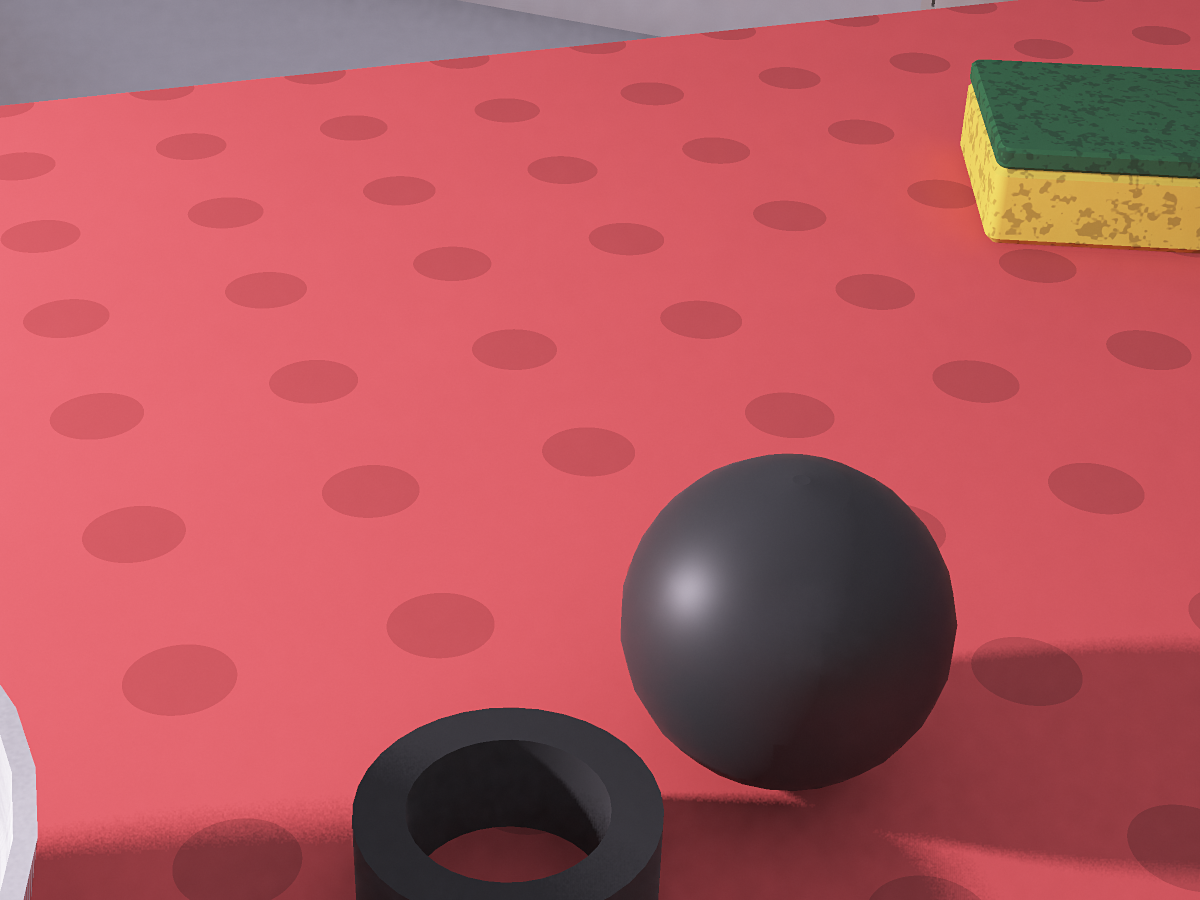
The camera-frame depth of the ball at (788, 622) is 11.2 inches.
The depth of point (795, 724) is 11.3 inches.
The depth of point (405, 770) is 11.5 inches.
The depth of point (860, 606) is 11.3 inches.
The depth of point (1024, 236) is 20.0 inches.
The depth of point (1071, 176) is 19.7 inches.
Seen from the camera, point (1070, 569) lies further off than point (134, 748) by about 2.2 inches.
